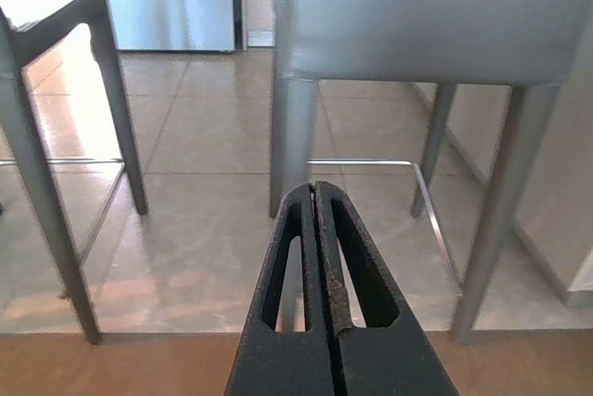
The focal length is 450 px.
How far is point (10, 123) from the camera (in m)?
0.626
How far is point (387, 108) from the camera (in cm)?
183.5
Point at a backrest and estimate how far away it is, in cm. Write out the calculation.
Position in the image: (398, 19)
Edge pixels: (276, 20), (585, 20)
Size in pixels = 585 − 276 = 309 px
Actual size ≈ 38.8 cm
Depth = focal length × actual size ÷ size in pixels = 450 × 38.8 ÷ 309 = 56.5 cm
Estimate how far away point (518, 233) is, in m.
1.185
